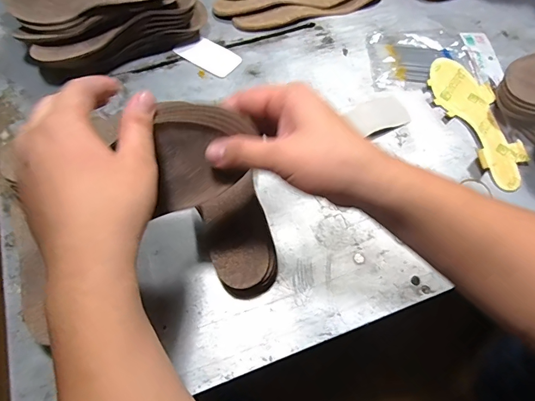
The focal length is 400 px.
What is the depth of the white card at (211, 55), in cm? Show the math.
Endpoints: (174, 48), (227, 75)
True size ≈ 9.1 cm
Size in pixels = √((227 - 174)² + (75 - 48)²) = 59 px
Depth = focal length × true size / size in pixels = 400 × 9.1 / 59 = 61.7 cm
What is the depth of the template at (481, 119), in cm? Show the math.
Endpoints: (431, 62), (521, 184)
True size ≈ 21.2 cm
Size in pixels = √((521 - 431)² + (184 - 62)²) = 152 px
Depth = focal length × true size / size in pixels = 400 × 21.2 / 152 = 55.8 cm
